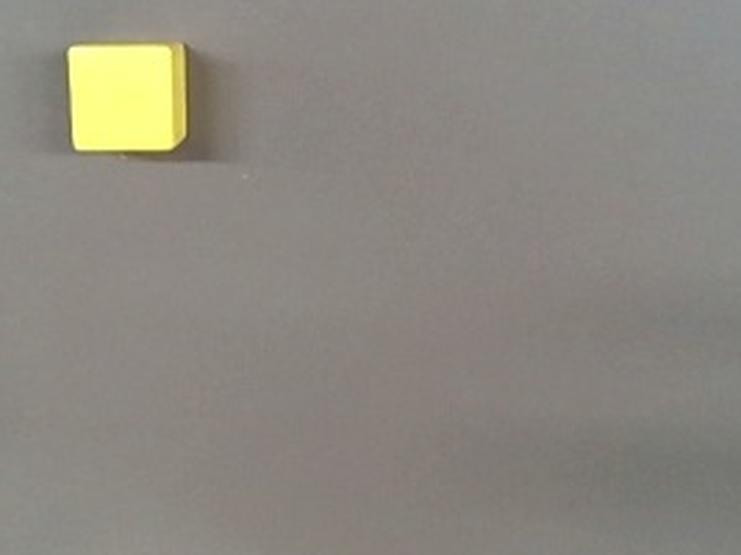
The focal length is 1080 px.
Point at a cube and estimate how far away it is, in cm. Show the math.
Pixel: (131, 98)
Opposite edges: (67, 98), (187, 98)
Apparent size = 187 − 67 = 120 px
Real size ≈ 5.7 cm
Distance from the camera = focal length × real size ÷ apparent size = 1080 × 5.7 ÷ 120 = 51.3 cm
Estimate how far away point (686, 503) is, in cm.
59.8
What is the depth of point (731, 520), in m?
0.599
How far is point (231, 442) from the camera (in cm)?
60.4
